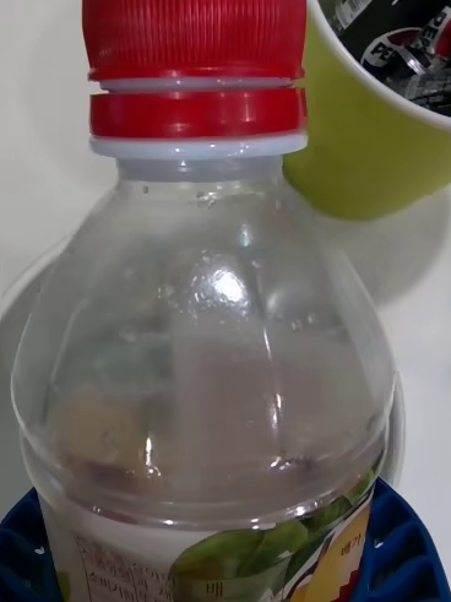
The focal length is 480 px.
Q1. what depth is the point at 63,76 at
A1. The camera is 46.8 centimetres from the point at 63,76.

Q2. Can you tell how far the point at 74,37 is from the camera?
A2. It's roughly 47.0 centimetres from the lens.

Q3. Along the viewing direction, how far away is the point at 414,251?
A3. Its depth is about 47.4 centimetres.

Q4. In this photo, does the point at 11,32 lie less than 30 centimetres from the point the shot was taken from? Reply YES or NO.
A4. NO

